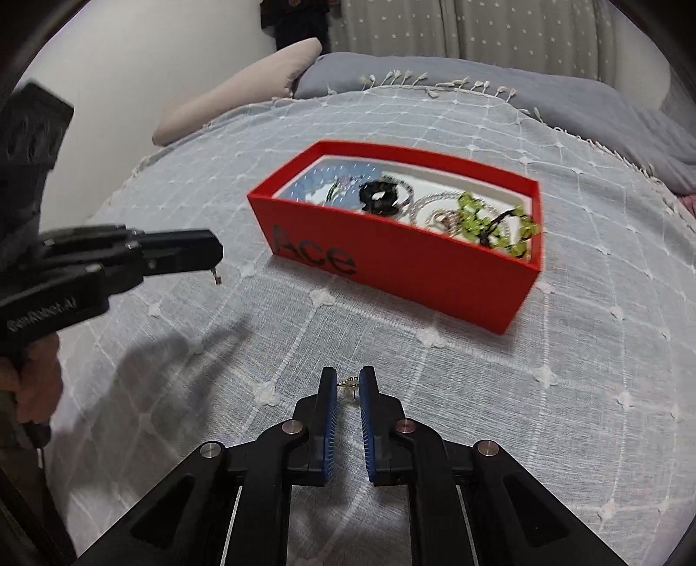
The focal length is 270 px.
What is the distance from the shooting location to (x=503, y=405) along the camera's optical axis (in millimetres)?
115

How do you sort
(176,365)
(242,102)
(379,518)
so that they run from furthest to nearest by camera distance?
(242,102)
(176,365)
(379,518)

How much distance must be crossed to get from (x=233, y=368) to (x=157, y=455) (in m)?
0.09

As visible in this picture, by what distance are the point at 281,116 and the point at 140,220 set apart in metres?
0.39

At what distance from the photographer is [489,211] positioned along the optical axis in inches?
5.78

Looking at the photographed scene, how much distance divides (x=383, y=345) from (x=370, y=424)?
2.74 inches

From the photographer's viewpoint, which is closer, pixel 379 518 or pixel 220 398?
pixel 379 518

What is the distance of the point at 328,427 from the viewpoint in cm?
8.3

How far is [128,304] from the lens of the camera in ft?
0.68

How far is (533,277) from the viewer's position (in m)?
0.10

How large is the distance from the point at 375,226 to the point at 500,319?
0.273 ft

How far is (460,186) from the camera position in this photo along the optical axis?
0.16 metres

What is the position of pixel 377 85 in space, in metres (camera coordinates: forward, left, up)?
(0.489, -0.069, 0.541)

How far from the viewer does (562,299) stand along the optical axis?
143mm

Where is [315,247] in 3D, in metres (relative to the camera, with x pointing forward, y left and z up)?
(0.169, 0.022, 0.038)

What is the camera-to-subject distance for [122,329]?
0.621 ft

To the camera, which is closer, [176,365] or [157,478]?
[157,478]
